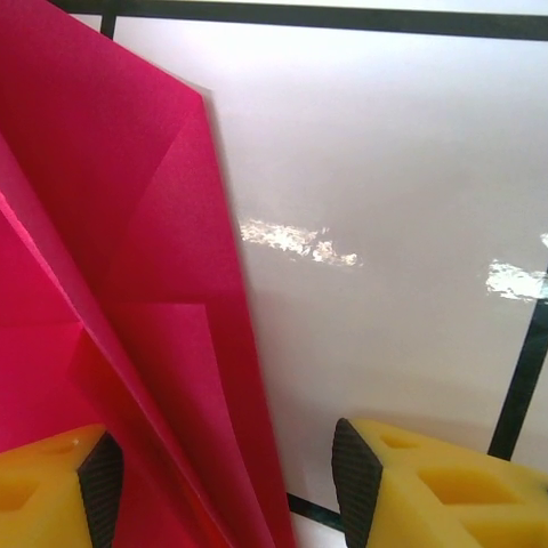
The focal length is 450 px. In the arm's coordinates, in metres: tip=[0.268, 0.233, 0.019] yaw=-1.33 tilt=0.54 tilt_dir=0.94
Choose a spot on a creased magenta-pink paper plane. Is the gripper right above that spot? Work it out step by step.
Creased magenta-pink paper plane: pixel (39, 199)
Going straight down, the gripper lands at: (235, 436)
Gap right in the image ≈ -0.046 m
Gap up in the image ≈ 0.053 m
Image right, in the arm's axes = (cos(yaw), sin(yaw)) = (cos(-1.33), sin(-1.33)) = (0.238, -0.971)
Image up, in the arm's axes = (-sin(yaw), cos(yaw)) = (0.971, 0.238)
Move = gap right * image right + gap up * image up = -0.046 * (0.238, -0.971) + 0.053 * (0.971, 0.238) = (0.041, 0.057) m
Target = tip + move = (0.268, 0.233) + (0.041, 0.057) = (0.309, 0.290) m
Distance to move = sqrt(0.041^2 + 0.057^2) = 0.070 m
Lined up (within 0.02 m)? 0.070 >= 0.02, so no
